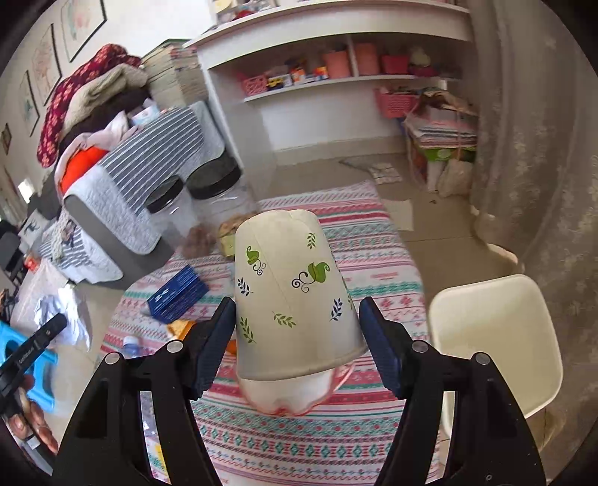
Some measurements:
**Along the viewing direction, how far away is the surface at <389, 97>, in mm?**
~759 millimetres

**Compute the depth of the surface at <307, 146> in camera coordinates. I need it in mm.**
~1142 millimetres

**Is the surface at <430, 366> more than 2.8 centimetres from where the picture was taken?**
yes

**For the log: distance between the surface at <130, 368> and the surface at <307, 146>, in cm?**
~122.5 centimetres

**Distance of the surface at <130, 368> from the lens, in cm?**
~5.8 centimetres

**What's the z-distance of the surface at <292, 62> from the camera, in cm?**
~74.4 centimetres

